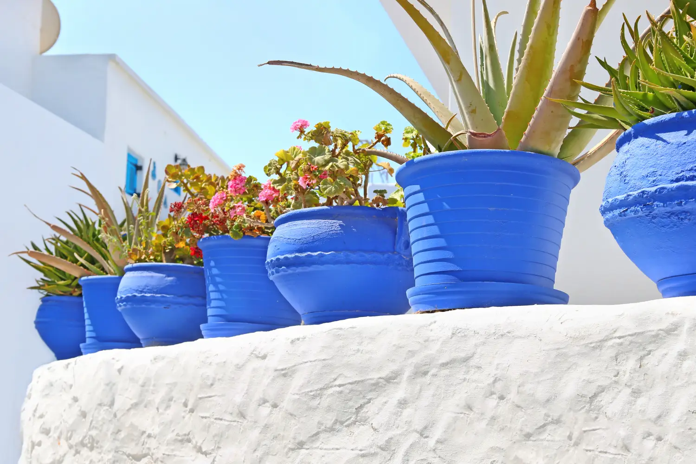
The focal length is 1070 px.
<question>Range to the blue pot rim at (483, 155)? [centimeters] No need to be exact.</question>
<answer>179 cm</answer>
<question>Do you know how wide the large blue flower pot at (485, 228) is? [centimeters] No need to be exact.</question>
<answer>30 cm</answer>
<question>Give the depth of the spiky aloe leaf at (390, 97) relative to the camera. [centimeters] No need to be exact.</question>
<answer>193 cm</answer>
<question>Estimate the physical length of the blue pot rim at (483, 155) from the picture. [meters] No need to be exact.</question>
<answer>0.30 m</answer>
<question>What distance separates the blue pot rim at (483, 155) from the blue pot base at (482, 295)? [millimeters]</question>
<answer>235 mm</answer>
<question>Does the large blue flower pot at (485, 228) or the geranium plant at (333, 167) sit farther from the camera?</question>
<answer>the geranium plant</answer>
